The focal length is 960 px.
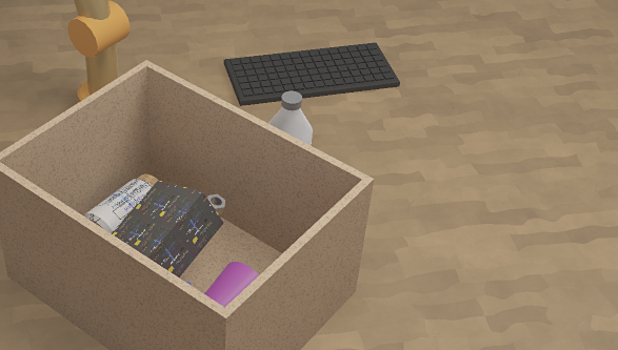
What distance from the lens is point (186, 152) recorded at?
56.79 inches

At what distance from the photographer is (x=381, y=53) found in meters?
1.82

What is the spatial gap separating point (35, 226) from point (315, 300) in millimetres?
376

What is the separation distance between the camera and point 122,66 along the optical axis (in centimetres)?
175.2

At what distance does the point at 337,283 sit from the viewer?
1.31m

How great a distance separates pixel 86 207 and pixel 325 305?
1.296 feet

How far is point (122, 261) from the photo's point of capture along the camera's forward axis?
3.702ft

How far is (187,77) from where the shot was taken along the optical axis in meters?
1.74

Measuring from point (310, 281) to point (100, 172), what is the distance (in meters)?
0.39

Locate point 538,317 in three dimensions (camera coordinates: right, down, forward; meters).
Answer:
(0.324, 0.202, 1.382)

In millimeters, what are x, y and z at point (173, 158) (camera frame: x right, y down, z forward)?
(-210, -26, 1471)

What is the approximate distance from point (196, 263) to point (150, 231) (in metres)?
0.14

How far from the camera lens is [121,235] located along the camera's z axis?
1302 millimetres

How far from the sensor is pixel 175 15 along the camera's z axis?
1.89 meters

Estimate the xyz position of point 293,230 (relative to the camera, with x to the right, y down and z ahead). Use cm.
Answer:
(-2.3, 8.0, 138.5)

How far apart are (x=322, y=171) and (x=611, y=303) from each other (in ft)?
1.57

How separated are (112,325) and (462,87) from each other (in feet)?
2.77

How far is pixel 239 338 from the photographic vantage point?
1.11 m
